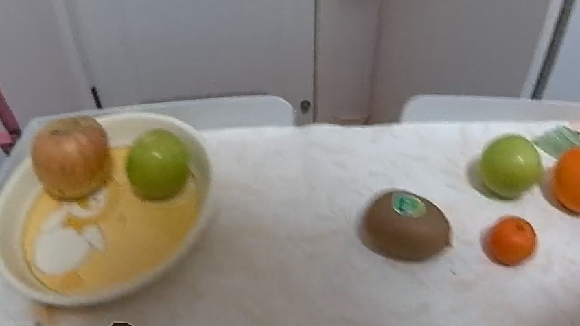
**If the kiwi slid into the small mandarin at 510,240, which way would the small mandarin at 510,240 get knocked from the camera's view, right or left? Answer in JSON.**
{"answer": "right"}

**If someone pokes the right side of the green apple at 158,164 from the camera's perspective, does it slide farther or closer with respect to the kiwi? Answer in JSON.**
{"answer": "farther"}

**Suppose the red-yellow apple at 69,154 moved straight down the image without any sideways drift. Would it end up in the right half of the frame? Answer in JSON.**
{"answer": "no"}

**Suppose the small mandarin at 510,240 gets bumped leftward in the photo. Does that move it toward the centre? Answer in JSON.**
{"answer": "yes"}

